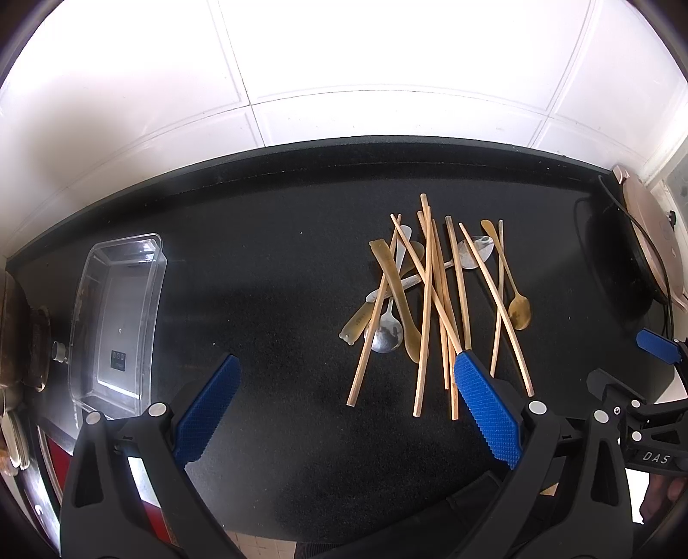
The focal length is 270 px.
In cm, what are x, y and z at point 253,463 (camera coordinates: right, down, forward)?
(-9.7, 19.0, 22.8)

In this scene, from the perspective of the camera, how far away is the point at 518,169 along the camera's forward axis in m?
0.370

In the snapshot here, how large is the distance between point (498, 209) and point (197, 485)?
21.54 inches

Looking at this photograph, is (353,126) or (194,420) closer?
(194,420)

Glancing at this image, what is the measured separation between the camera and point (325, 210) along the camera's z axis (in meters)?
0.336

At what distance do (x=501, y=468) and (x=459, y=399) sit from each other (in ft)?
0.368

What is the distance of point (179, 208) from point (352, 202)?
0.274 metres

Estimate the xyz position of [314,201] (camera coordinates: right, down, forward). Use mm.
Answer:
(-38, -114, 343)

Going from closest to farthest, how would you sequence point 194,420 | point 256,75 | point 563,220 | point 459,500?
point 194,420 → point 459,500 → point 256,75 → point 563,220

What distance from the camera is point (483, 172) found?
36.3 centimetres

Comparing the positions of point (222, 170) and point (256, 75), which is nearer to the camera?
point (256, 75)

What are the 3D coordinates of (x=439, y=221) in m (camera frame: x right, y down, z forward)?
(0.127, -0.085, 0.327)

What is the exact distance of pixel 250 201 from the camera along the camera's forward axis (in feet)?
1.141

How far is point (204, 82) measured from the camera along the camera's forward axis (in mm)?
229

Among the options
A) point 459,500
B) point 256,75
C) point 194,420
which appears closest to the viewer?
point 194,420

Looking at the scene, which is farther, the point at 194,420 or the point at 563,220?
the point at 563,220

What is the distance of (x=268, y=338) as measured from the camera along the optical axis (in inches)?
10.96

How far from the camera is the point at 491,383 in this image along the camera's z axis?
0.083m

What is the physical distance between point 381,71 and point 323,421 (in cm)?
41.1

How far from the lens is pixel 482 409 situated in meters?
0.082

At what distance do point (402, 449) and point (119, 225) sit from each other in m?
0.561

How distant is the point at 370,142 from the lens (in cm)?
34.2

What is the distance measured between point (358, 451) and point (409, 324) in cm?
14.6
